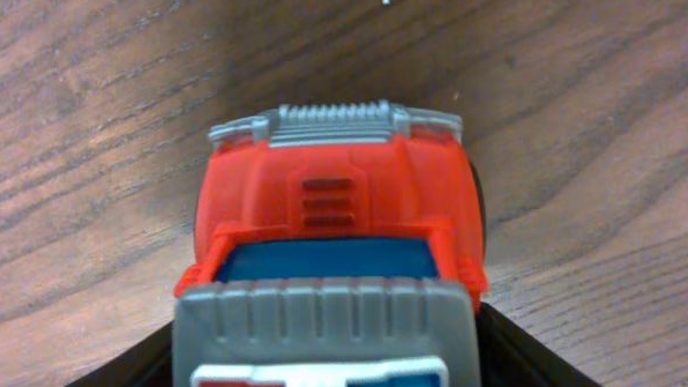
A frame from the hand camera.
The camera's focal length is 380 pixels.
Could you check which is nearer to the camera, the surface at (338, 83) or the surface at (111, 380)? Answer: The surface at (111, 380)
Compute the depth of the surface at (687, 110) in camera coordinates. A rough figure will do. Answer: 10 cm
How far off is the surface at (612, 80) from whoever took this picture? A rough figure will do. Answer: 10 cm
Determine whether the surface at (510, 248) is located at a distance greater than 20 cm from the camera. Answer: No
